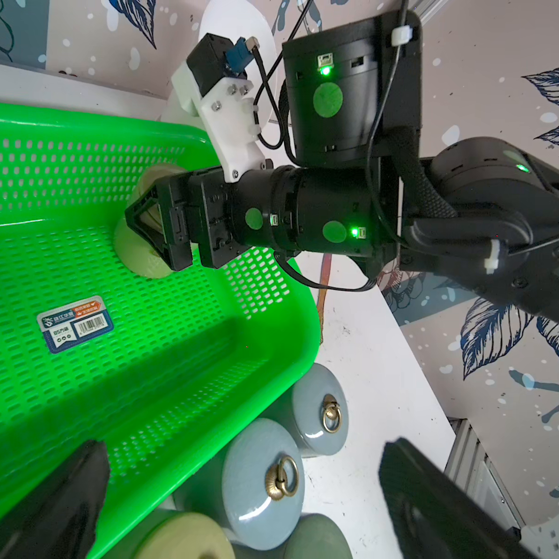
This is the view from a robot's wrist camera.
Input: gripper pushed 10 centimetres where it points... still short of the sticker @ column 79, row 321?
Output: Yes
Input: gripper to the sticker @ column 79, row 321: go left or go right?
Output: left
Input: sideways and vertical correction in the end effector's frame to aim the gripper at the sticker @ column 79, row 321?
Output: 14.9 centimetres left, 7.5 centimetres down
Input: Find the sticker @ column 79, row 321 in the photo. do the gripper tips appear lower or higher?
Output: Lower
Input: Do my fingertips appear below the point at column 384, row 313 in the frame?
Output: Yes
